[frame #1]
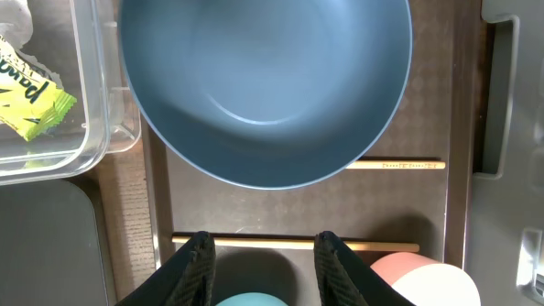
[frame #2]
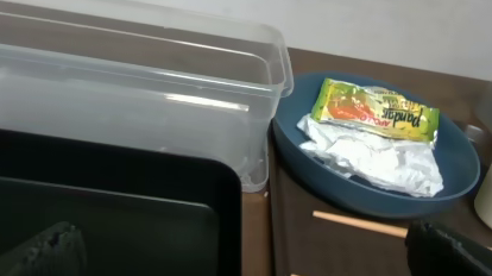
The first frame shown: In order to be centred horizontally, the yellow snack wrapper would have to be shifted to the right.
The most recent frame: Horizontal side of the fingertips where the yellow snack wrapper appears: right
